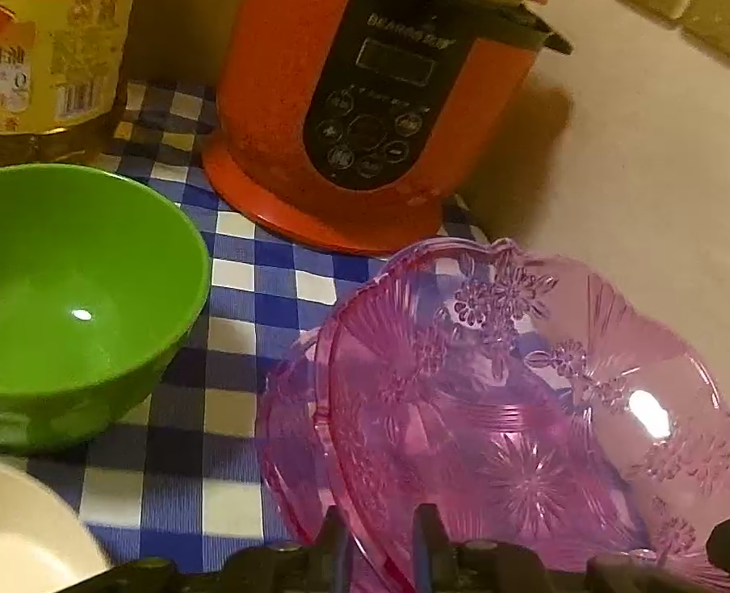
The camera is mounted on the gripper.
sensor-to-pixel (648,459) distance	9.1 inches
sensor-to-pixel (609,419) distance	9.4 inches
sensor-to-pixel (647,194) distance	15.1 inches
